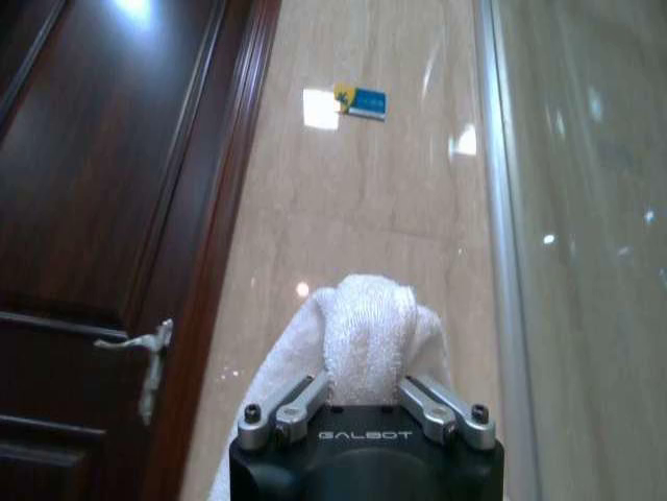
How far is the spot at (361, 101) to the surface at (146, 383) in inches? A string stretched from the spot at (361, 101) to the surface at (146, 383) would measure 26.2 in.
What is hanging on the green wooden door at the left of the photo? The door is dark brown rather than green, and nothing is seen hanging on it apart from its fitted metal handle.
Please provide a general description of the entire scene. A black gripper with metallic fingers holds a white, towel-like cloth in front of a glossy beige surface with faint veining. A dark brown panelled door with a metal handle stands on the left, and a metallic strip runs along the right side. A small blue and yellow rectangular item is visible on the beige surface, which also shows several bright reflections.
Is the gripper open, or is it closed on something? The gripper's fingers are apart, with white fabric held between them.
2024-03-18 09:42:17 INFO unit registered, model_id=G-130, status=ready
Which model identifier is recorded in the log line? G-130
